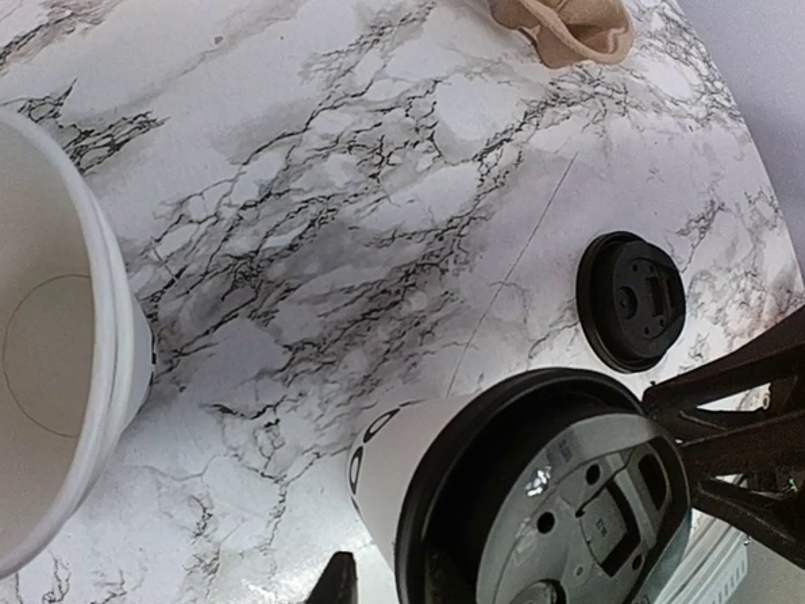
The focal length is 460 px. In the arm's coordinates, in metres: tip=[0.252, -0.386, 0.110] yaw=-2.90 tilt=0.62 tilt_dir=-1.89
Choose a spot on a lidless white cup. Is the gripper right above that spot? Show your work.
Lidless white cup: at (49, 343)
Going straight down, the gripper lands at: (390, 569)
Gap right in the picture ≈ -0.107 m
Gap up in the picture ≈ 0.055 m
Picture right, in the arm's axes = (cos(yaw), sin(yaw)) = (cos(-2.90), sin(-2.90)) = (-0.971, -0.239)
Picture up, in the arm's axes = (-sin(yaw), cos(yaw)) = (0.239, -0.971)
Move = gap right × picture right + gap up × picture up = -0.107 × (-0.971, -0.239) + 0.055 × (0.239, -0.971) = (0.117, -0.028) m
Target = tip + move = (0.252, -0.386) + (0.117, -0.028) = (0.369, -0.414) m
Distance to move = √(0.117² + (-0.028)²) = 0.120 m
Lined up (within 0.02 m)? 0.120 ≥ 0.02, so no
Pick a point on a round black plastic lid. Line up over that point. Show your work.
Round black plastic lid: at (628, 281)
Going straight down, the gripper lands at: (390, 569)
Gap right in the picture ≈ 0.181 m
Gap up in the picture ≈ 0.091 m
Picture right, in the arm's axes = (cos(yaw), sin(yaw)) = (cos(-2.90), sin(-2.90)) = (-0.971, -0.239)
Picture up, in the arm's axes = (-sin(yaw), cos(yaw)) = (0.239, -0.971)
Move = gap right × picture right + gap up × picture up = 0.181 × (-0.971, -0.239) + 0.091 × (0.239, -0.971) = (-0.154, -0.132) m
Target = tip + move = (0.252, -0.386) + (-0.154, -0.132) = (0.098, -0.518) m
Distance to move = √((-0.154)² + (-0.132)²) = 0.203 m
Lined up before moving (within 0.02 m)? 0.203 ≥ 0.02, so no
